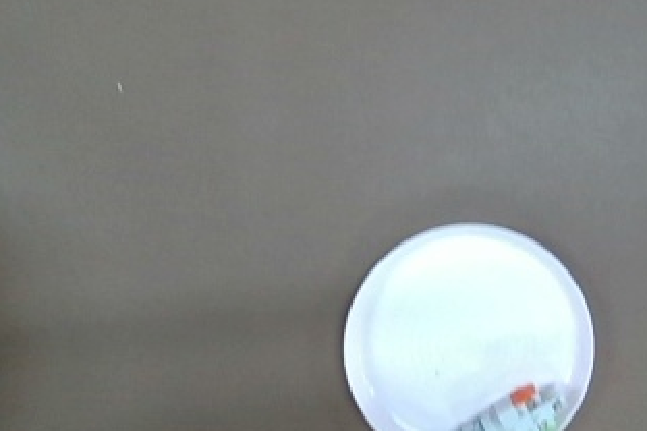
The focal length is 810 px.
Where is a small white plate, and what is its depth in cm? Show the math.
Pixel: (471, 315)
Edge pixels: (345, 348), (594, 348)
Apparent size = 594 - 345 = 249 px
Actual size: about 18.5 cm
Depth = focal length * actual size / apparent size = 810 * 18.5 / 249 = 60.2 cm
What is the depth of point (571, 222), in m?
0.60
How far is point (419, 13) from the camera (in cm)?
58.3
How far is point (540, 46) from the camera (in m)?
0.59
